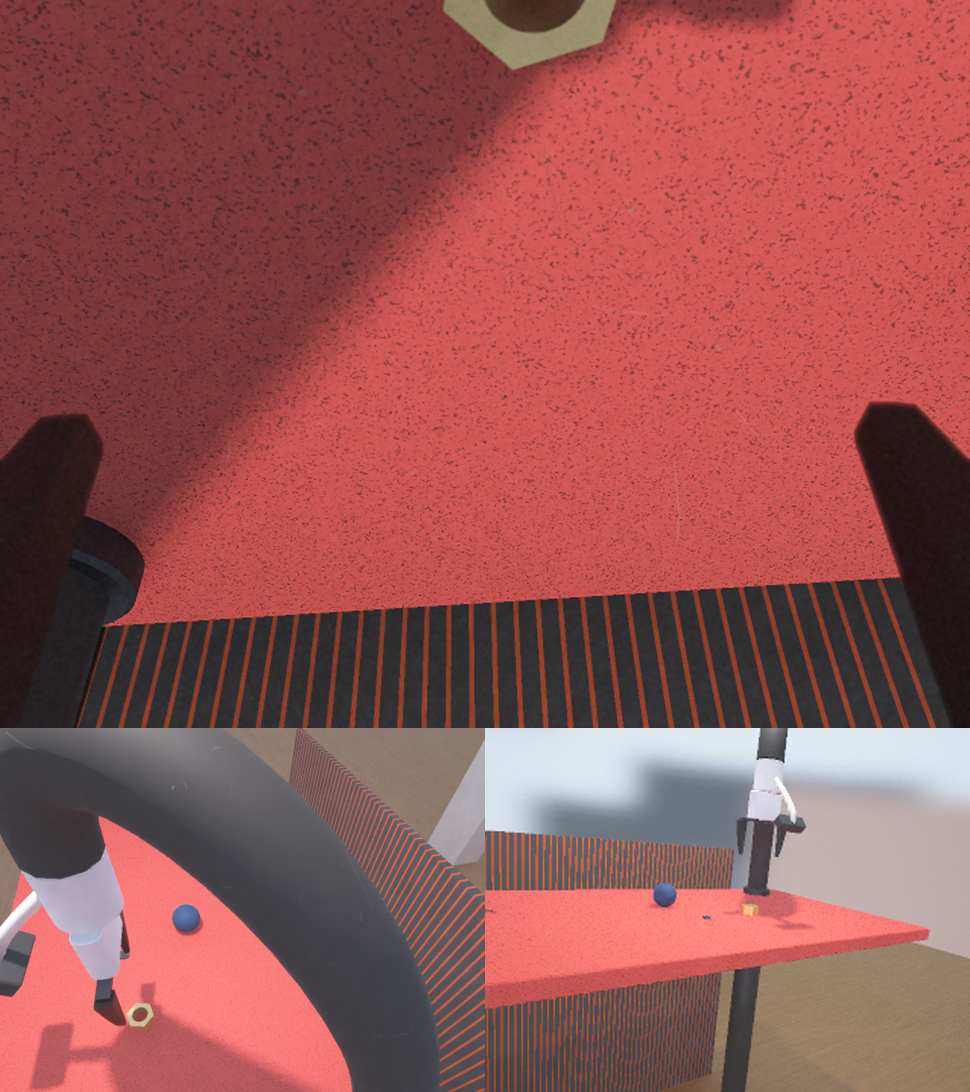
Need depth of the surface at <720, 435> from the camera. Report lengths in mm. Roughly 351 mm from the viewpoint.
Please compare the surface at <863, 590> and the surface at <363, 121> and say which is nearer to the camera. The closer one is the surface at <363, 121>.
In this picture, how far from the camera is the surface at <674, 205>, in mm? Looks like 263 mm.
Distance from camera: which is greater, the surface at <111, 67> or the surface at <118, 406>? The surface at <118, 406>.
